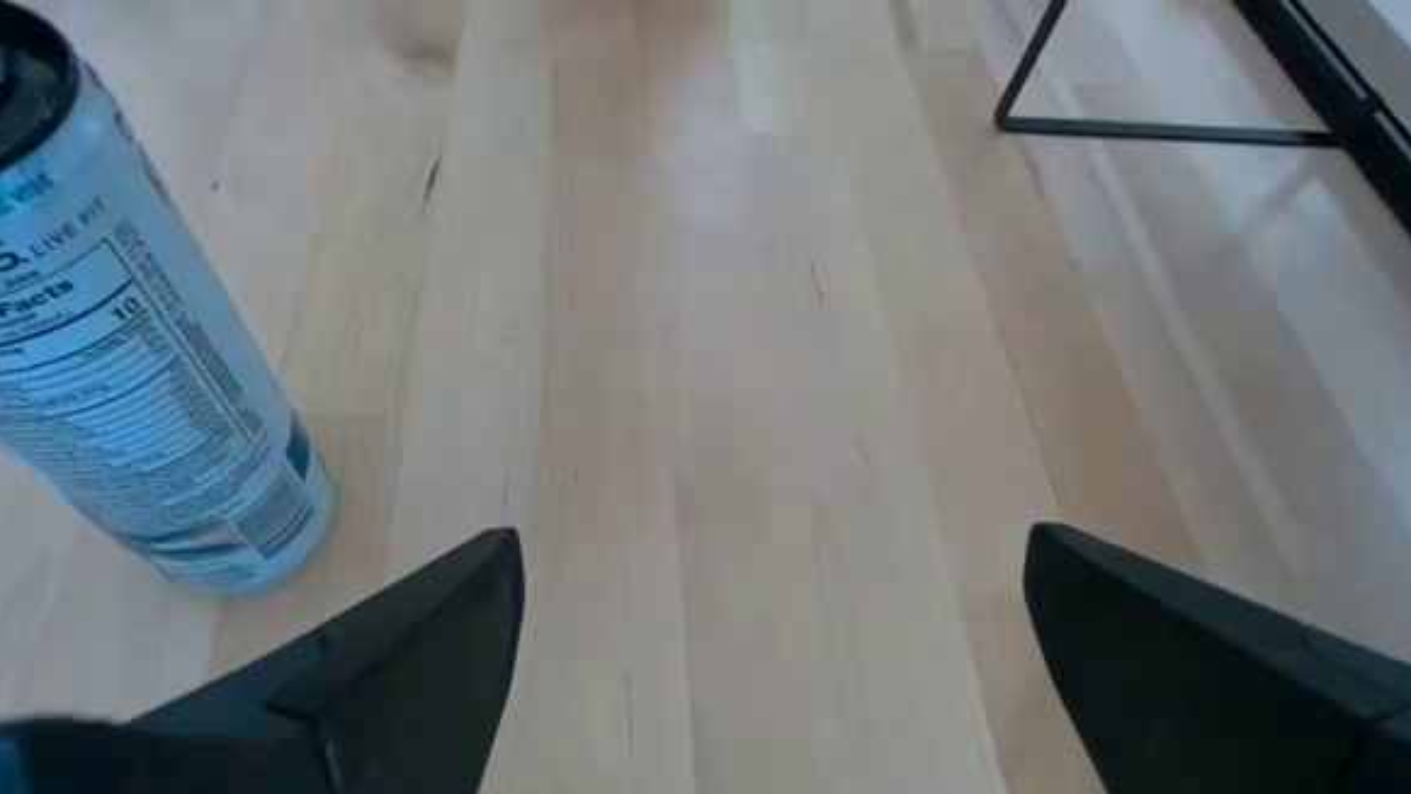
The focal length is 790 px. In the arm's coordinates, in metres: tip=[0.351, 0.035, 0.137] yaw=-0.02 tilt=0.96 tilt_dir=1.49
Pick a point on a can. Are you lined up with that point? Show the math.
Can: pixel (93, 360)
Spot straight below the gripper: (692, 783)
Gap right in the picture ~ -0.123 m
Gap up in the picture ~ 0.049 m
Picture right, in the arm's axes = (cos(yaw), sin(yaw)) = (cos(-0.02), sin(-0.02)) = (1.000, -0.020)
Picture up, in the arm's axes = (-sin(yaw), cos(yaw)) = (0.020, 1.000)
Move = gap right * picture right + gap up * picture up = -0.123 * (1.000, -0.020) + 0.049 * (0.020, 1.000) = (-0.122, 0.051) m
Target = tip + move = (0.351, 0.035) + (-0.122, 0.051) = (0.229, 0.086) m
Length of the move = sqrt((-0.122)**2 + 0.051**2) = 0.132 m
Lined up (within 0.02 m)? 0.132 >= 0.02, so no
